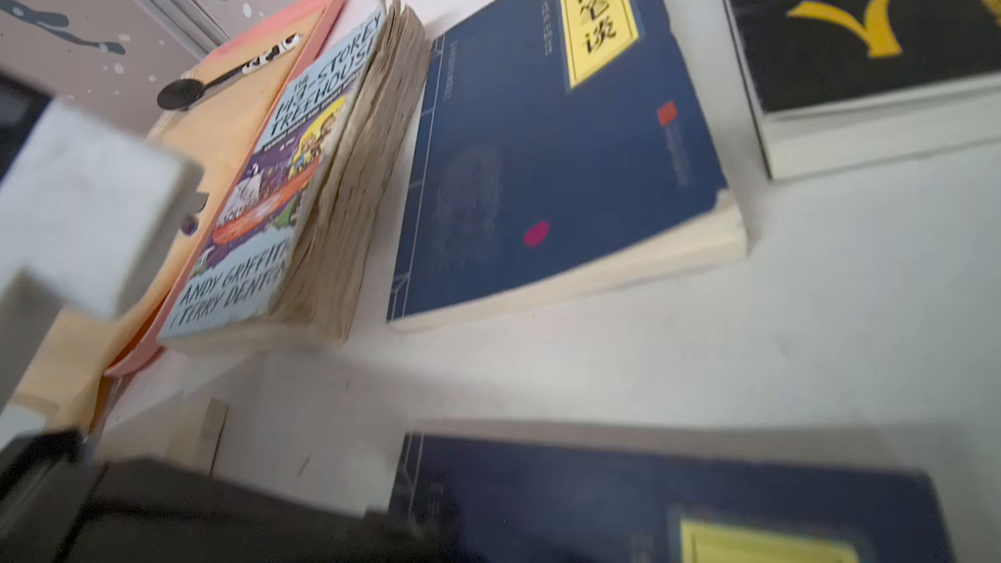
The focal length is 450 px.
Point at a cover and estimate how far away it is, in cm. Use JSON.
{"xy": [242, 259], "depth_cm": 19.1}
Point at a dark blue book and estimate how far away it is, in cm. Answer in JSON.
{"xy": [608, 551], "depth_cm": 8.9}
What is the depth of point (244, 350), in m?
0.204
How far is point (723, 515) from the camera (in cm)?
8.1
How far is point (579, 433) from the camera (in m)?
0.112
